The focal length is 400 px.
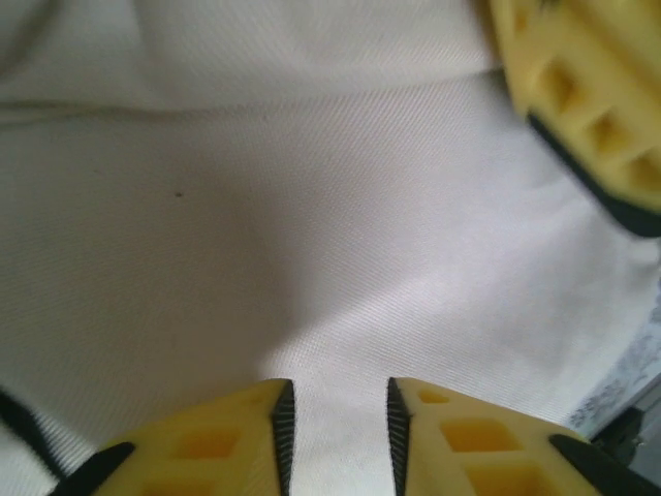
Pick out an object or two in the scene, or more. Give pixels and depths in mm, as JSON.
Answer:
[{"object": "bag", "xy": [311, 206], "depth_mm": 92}]

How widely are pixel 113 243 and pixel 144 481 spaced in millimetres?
40

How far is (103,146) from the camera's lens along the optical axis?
0.067 meters

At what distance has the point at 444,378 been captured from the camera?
0.135 meters

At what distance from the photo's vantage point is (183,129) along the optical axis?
72mm

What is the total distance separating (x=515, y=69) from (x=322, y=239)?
56 mm

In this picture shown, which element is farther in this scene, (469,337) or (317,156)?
(469,337)

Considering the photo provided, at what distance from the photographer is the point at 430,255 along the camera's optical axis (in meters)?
0.117

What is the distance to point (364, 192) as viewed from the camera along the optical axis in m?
0.098

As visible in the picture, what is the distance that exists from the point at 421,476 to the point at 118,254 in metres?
0.065

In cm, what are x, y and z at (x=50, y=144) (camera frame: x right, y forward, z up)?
(-4.5, 6.4, 1.7)

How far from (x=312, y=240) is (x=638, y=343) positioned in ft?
1.389

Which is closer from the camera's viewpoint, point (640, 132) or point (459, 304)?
point (640, 132)

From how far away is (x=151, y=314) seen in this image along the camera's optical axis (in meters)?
0.080

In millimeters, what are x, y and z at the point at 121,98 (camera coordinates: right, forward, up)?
(-34, 64, 24)

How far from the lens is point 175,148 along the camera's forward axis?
0.239 feet

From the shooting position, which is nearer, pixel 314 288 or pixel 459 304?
pixel 314 288

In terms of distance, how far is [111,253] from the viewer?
7.3 centimetres
